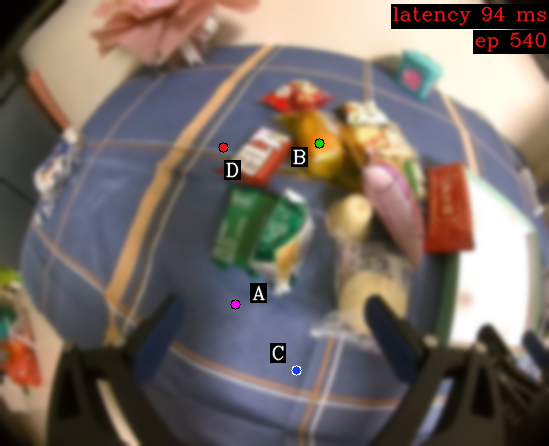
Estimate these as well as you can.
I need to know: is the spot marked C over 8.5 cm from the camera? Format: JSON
{"answer": true}

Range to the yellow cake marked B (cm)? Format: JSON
{"answer_cm": 17.9}

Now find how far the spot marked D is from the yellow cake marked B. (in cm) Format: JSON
{"answer_cm": 11.9}

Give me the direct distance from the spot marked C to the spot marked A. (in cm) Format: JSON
{"answer_cm": 8.0}

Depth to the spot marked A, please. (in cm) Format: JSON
{"answer_cm": 17.6}

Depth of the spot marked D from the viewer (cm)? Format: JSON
{"answer_cm": 23.5}

